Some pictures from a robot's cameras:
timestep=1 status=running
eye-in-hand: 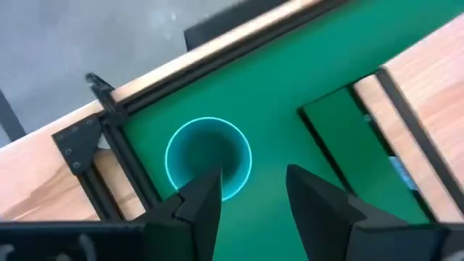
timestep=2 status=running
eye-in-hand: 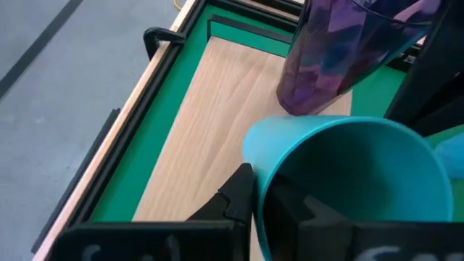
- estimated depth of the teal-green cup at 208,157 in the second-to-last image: 34.0 cm
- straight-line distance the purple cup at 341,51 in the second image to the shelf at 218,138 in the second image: 14.8 cm
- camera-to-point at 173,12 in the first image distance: 118.3 cm
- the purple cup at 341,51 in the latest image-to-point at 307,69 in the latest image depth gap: 4.0 cm
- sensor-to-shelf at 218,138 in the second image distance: 26.0 cm
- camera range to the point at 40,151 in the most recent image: 112.0 cm
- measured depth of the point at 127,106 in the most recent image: 42.2 cm
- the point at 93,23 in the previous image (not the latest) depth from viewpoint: 115.3 cm
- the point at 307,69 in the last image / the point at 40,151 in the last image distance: 136.2 cm
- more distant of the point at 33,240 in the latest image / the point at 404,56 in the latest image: The point at 33,240 in the latest image
